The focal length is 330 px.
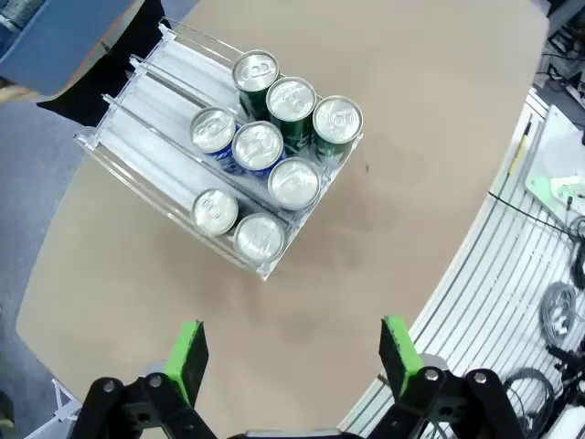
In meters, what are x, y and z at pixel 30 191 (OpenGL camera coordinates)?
(-1.430, 0.172, -1.379)

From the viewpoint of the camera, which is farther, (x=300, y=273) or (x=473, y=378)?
(x=300, y=273)

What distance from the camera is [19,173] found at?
4.551ft

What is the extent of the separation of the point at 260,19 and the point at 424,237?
1.438 ft

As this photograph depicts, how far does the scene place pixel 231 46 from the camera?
46.1cm

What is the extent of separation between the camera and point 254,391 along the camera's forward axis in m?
0.459

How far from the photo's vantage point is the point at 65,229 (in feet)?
1.558

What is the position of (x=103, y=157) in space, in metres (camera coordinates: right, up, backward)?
(-0.314, 0.108, -0.475)

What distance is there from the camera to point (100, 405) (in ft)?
0.261

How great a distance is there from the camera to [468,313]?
0.579 m

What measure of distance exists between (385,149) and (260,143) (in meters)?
0.219

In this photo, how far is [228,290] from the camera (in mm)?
465

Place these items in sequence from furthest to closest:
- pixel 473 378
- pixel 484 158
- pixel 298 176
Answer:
pixel 484 158 > pixel 298 176 > pixel 473 378

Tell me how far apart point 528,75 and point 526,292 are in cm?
44.7

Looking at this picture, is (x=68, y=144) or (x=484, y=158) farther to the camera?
(x=68, y=144)

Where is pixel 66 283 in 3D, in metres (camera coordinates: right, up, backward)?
(-0.396, -0.106, -0.472)

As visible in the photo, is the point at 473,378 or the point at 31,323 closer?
the point at 473,378

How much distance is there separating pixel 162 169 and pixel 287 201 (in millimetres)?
247

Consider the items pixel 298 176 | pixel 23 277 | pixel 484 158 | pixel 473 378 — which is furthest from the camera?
pixel 23 277

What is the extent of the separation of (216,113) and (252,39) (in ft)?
0.762

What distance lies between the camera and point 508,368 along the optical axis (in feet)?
1.884

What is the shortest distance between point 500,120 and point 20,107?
7.492ft

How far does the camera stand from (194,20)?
0.481 metres
